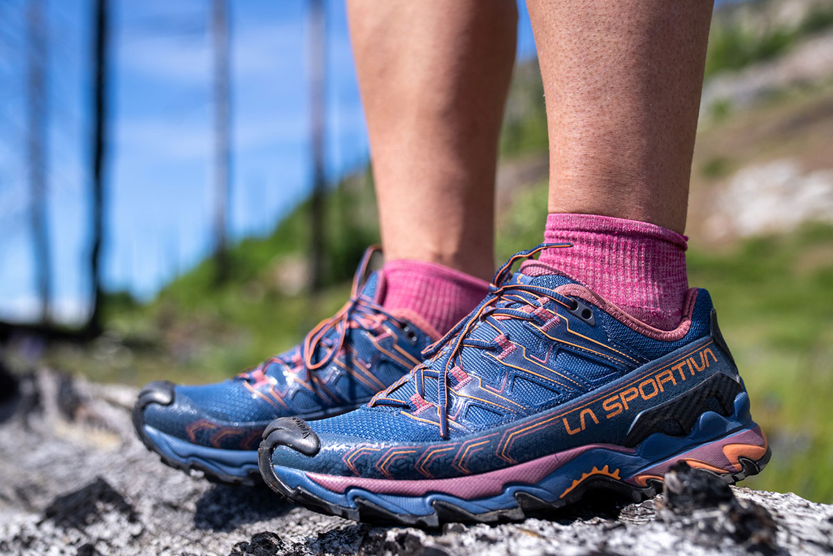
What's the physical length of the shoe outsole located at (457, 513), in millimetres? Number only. 259
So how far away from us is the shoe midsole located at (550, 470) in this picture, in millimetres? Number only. 422
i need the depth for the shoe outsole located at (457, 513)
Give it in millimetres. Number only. 416
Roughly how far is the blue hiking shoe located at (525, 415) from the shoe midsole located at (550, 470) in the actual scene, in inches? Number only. 1.2
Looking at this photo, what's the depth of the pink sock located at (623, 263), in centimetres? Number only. 43.8
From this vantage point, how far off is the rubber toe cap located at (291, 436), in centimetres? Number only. 42.7
